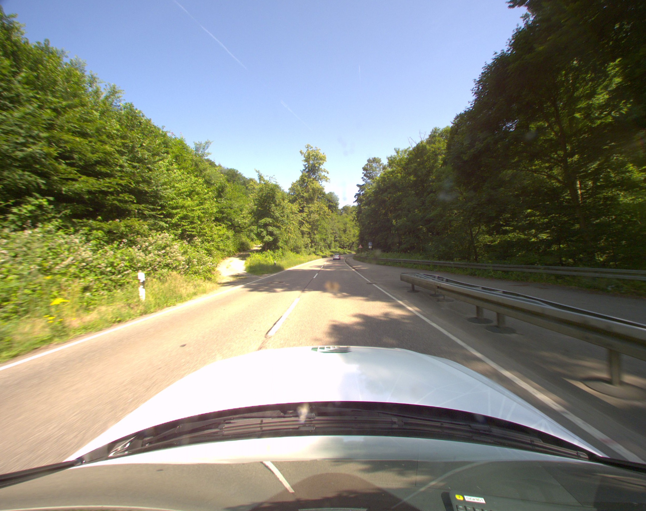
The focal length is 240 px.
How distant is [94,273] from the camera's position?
8.13 metres

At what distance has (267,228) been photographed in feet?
90.0

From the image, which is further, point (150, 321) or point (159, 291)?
point (159, 291)

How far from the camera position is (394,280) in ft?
45.8

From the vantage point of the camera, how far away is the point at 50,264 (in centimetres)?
689

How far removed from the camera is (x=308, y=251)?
65.2m

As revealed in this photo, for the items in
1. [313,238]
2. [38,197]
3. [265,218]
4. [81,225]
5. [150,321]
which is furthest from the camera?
[313,238]

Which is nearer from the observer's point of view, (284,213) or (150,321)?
(150,321)

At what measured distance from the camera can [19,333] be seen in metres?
4.30

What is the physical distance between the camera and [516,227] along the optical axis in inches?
537

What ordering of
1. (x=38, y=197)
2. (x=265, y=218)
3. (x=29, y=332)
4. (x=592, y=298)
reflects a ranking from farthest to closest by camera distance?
(x=265, y=218), (x=38, y=197), (x=592, y=298), (x=29, y=332)

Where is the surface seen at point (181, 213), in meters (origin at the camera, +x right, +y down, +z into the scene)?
(-8.97, -2.45, 14.80)

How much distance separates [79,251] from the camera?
806cm

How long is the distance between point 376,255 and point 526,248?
65.7 feet

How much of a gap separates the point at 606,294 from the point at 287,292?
11053 mm

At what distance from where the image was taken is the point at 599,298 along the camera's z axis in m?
7.25

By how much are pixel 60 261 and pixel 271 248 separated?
23.0m

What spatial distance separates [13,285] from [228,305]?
5012 mm

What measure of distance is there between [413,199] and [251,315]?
23335 millimetres

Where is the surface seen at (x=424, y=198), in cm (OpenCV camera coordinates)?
(1116, -626, 2778)

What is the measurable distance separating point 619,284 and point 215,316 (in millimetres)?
12557

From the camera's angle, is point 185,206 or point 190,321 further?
point 185,206

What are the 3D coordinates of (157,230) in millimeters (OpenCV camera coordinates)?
(-9754, -1345, 13831)
